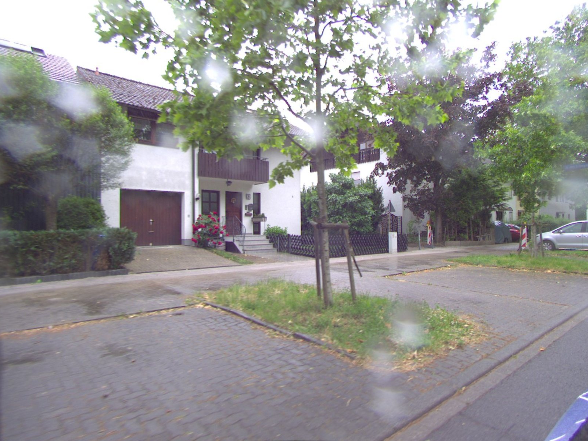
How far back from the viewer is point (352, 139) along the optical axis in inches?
293

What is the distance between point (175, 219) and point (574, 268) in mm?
14061

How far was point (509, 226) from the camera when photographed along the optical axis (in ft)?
89.4

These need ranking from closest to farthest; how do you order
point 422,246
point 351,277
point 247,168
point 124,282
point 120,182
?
point 124,282 < point 351,277 < point 120,182 < point 247,168 < point 422,246

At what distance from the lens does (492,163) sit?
13.3 meters

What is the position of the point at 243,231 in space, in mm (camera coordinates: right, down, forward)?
(-2226, 480, 16096)

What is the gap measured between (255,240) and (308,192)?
1429 cm

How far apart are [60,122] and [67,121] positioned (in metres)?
0.30

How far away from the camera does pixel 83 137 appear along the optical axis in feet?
32.4

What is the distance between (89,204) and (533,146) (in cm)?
1484

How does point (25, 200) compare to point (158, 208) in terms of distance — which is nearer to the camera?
point (25, 200)

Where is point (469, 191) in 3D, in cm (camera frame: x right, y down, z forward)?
(1081, -173, 2235)

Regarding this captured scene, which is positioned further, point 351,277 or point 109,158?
point 109,158

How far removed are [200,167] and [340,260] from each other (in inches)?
274

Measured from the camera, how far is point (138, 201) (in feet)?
46.8

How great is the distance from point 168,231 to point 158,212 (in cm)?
86

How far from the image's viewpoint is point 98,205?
11930 millimetres

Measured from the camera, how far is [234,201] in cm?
1812

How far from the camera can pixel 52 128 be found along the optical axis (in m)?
9.58

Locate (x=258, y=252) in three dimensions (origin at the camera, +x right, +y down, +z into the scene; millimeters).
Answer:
(-1573, 1367, 16271)

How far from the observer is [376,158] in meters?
28.7

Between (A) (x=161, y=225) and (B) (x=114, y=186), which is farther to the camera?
(A) (x=161, y=225)

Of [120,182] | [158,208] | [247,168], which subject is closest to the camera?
[120,182]
